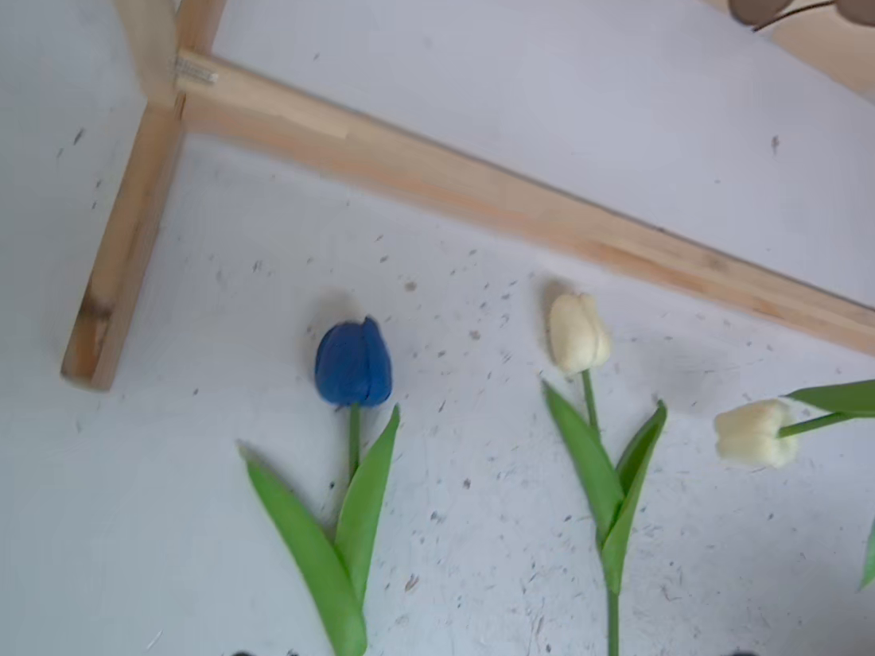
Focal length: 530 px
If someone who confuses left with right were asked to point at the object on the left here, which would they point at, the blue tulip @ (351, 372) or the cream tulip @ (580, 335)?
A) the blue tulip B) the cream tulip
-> B)
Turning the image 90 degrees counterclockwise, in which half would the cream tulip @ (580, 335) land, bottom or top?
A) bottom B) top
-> B)
